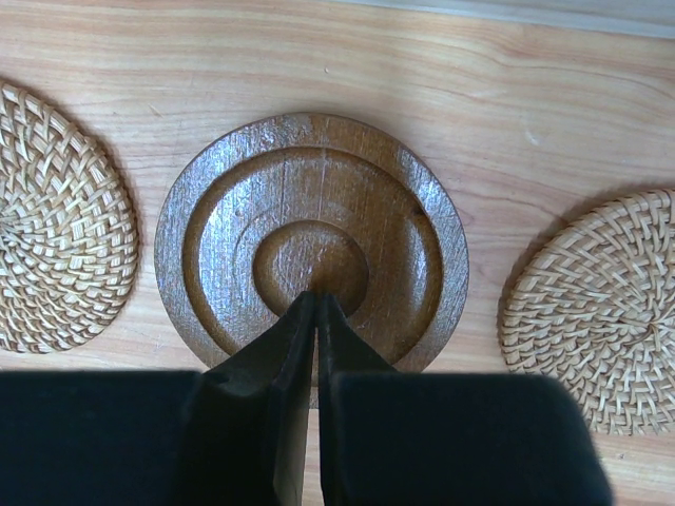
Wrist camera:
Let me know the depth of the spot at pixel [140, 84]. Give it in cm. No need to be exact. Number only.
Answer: 13
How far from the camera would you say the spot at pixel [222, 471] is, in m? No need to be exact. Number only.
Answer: 0.04
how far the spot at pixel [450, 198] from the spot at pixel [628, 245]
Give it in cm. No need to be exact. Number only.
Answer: 6
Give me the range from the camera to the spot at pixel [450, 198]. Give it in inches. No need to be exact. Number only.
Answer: 5
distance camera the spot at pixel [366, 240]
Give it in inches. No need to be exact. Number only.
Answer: 5
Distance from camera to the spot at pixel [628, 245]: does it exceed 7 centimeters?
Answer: Yes
